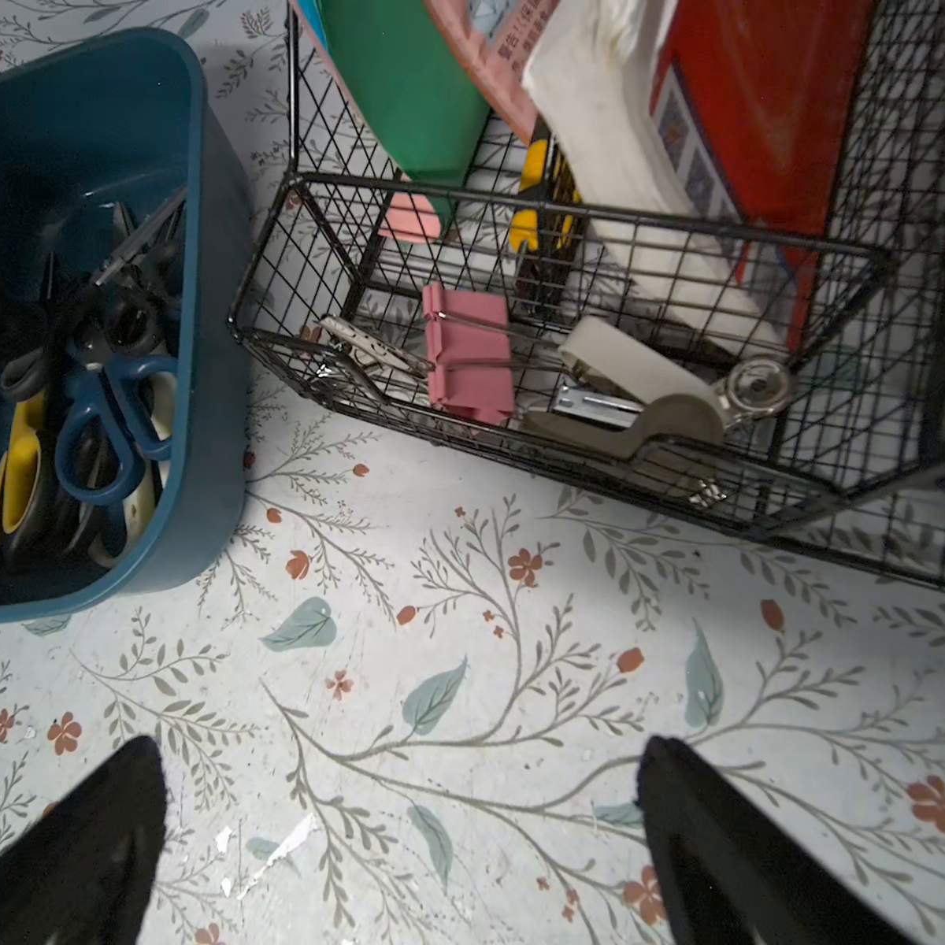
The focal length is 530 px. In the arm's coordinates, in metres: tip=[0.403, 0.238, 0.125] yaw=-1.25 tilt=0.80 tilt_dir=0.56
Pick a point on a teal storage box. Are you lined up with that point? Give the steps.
Teal storage box: pixel (89, 129)
Spot straight below the gripper: (483, 702)
Offset right in the image ≈ -0.187 m
Offset up in the image ≈ 0.252 m
Image right, in the arm's axes = (cos(yaw), sin(yaw)) = (cos(-1.25), sin(-1.25)) = (0.315, -0.949)
Image up, in the arm's axes = (-sin(yaw), cos(yaw)) = (0.949, 0.315)
Move = offset right × image right + offset up × image up = -0.187 × (0.315, -0.949) + 0.252 × (0.949, 0.315) = (0.180, 0.257) m
New position = tip + move = (0.403, 0.238) + (0.180, 0.257) = (0.583, 0.495) m
Length of the move = √(0.180² + 0.257²) = 0.314 m
Lined up (within 0.02 m)? 0.314 ≥ 0.02, so no
